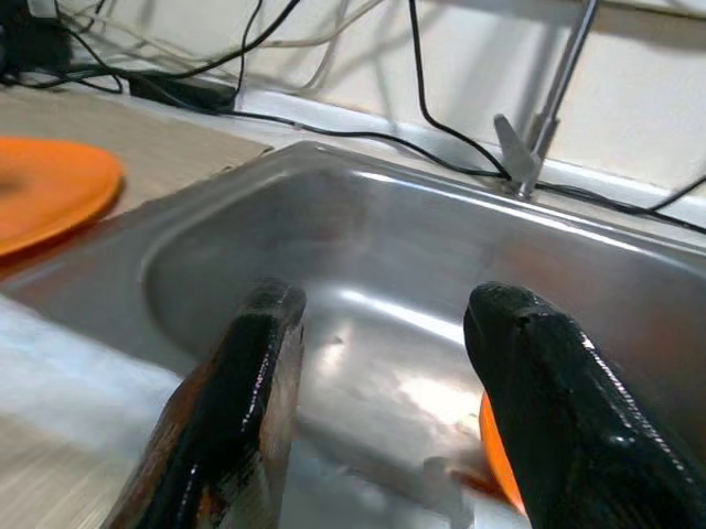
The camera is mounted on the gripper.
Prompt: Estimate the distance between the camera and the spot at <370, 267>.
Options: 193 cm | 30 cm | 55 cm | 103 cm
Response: 55 cm

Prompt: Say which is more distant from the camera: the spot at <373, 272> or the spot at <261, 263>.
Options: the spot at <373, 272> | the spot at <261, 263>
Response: the spot at <373, 272>

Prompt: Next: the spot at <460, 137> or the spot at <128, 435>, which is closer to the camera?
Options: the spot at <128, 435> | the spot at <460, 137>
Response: the spot at <128, 435>

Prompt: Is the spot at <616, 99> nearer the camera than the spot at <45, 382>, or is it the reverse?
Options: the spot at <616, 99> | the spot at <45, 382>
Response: the spot at <45, 382>

